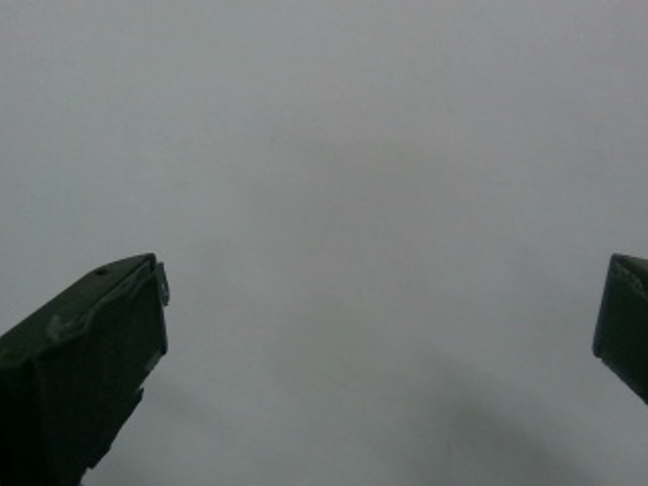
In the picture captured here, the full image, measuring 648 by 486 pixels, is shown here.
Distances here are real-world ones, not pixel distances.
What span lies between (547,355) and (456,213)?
2.18 inches

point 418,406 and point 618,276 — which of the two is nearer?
point 618,276

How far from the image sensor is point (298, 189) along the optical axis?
6.37 inches

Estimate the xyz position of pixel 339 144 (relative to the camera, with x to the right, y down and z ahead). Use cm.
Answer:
(0.6, -3.8, 17.1)

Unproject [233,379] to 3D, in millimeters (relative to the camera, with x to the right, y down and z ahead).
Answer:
(-27, 42, 134)

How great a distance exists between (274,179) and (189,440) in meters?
0.09

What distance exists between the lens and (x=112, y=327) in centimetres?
7.2

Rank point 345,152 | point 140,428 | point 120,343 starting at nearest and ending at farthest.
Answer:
point 120,343
point 140,428
point 345,152

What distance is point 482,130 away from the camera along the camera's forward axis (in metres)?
0.17

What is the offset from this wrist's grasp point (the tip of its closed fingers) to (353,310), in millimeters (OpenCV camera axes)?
(-3, 14, 33)

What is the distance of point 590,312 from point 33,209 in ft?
0.66

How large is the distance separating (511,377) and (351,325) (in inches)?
2.10

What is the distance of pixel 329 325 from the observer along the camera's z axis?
0.14 meters

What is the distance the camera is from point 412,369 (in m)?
0.14

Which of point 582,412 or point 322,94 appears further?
point 322,94

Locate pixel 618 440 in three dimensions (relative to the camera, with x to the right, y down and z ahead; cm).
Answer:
(8.8, 5.9, 12.6)

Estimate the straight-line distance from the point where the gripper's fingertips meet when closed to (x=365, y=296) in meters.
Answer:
0.03

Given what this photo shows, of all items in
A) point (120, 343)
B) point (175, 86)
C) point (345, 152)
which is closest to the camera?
point (120, 343)

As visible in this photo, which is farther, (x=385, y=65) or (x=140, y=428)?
(x=385, y=65)

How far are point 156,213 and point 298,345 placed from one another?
0.232 feet

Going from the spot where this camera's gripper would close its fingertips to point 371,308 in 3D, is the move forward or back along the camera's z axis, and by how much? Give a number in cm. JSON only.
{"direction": "forward", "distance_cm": 3.2}

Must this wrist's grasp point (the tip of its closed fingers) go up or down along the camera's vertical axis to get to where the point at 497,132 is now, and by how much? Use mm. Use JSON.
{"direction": "up", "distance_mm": 52}

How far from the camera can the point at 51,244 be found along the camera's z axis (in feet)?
0.52

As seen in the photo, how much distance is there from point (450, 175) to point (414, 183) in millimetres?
14

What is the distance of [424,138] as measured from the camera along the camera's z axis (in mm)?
172

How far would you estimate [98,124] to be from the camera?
0.18 m

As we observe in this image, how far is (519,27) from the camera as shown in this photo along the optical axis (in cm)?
20.3
